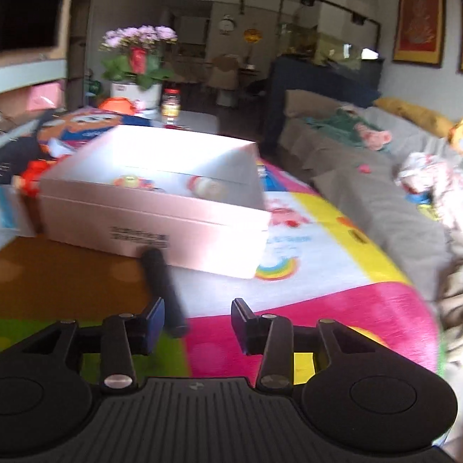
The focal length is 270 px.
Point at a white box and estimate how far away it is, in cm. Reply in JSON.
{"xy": [157, 199], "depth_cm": 19.3}
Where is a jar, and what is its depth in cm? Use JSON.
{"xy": [172, 103], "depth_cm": 121.1}
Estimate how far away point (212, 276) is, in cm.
22.7
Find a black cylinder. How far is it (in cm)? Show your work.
Position in the image: (161, 289)
Endpoints: (153, 296), (174, 289)
Size in pixels = sqrt((174 - 153)**2 + (296 - 289)**2) = 22 px
Physical size ~ 1.6 cm
Depth = focal length * physical size / size in pixels = 270 * 1.6 / 22 = 19.6 cm
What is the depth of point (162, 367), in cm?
15.5
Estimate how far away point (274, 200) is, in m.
0.34
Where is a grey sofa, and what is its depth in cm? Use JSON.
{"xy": [389, 192], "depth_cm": 71.6}
